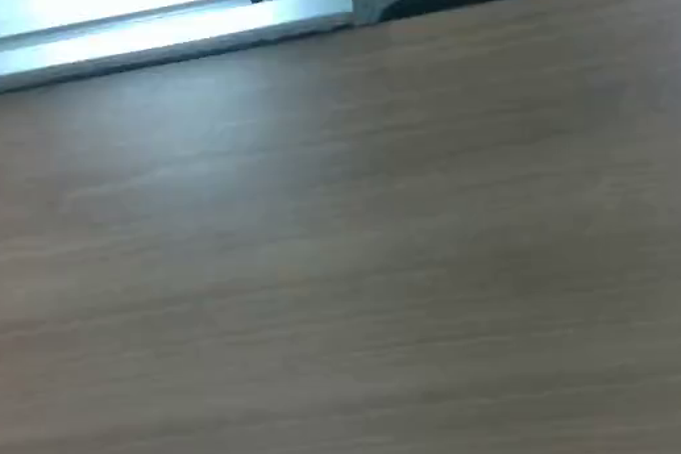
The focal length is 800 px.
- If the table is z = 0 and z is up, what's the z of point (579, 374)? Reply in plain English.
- It's 0.0 in up.
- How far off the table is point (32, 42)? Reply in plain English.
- Its height is 1.2 in.
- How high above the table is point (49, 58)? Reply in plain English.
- Its height is 1.4 in.
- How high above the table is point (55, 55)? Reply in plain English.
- It's 1.4 in up.
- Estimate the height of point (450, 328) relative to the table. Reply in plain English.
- It's 0.0 in up.
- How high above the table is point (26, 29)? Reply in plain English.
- Its height is 1.5 in.
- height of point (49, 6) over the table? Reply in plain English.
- It's 1.5 in up.
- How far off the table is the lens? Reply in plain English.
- It's 18.0 in up.
